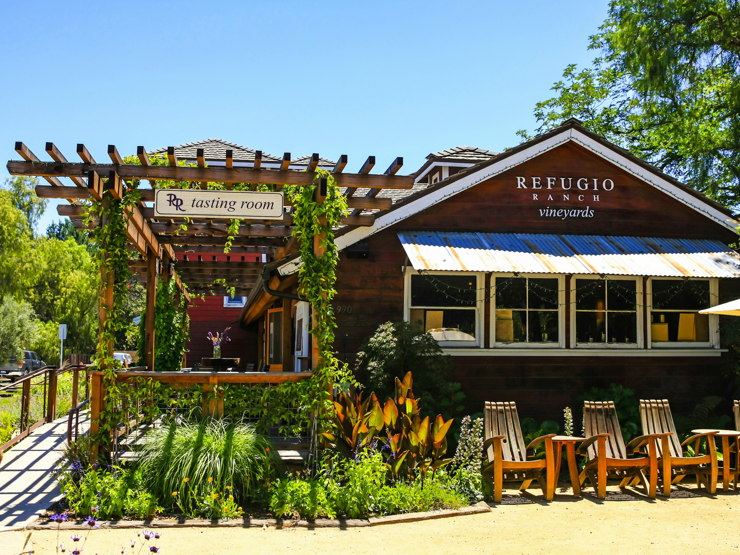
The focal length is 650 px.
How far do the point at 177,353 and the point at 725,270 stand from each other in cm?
938

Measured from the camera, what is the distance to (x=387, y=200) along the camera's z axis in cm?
736

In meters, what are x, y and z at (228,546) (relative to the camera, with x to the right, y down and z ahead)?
(-1.10, 2.09, 5.02)

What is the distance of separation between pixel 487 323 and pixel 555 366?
49.9 inches

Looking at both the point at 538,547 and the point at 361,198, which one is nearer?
the point at 538,547

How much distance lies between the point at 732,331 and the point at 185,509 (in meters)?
8.01

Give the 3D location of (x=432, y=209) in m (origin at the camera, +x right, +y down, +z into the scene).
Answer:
(0.97, -1.05, 10.07)

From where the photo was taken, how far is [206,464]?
19.4 feet

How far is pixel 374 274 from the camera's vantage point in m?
9.56

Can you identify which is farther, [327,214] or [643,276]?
[643,276]

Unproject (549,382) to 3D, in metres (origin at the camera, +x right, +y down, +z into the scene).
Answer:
(2.72, 1.60, 9.81)

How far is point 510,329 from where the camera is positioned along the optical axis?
387 inches

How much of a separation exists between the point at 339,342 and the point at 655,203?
19.2ft

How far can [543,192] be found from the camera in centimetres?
1046

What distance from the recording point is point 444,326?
966 cm

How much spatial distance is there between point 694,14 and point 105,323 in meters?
15.8

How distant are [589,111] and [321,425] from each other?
846 inches

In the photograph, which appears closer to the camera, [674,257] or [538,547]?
[538,547]

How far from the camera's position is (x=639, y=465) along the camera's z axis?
23.6ft

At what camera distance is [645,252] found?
995 cm

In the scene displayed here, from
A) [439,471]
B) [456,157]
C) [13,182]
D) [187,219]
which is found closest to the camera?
[439,471]

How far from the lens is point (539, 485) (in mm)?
7646

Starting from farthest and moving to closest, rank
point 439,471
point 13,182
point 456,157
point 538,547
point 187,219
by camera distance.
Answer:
point 13,182 > point 456,157 > point 187,219 > point 439,471 > point 538,547
